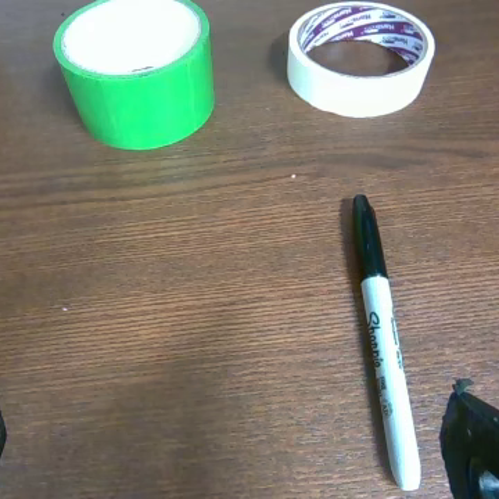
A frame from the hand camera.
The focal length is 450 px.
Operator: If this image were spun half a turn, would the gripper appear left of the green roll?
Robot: yes
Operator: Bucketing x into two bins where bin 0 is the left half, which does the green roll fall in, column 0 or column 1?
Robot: column 0
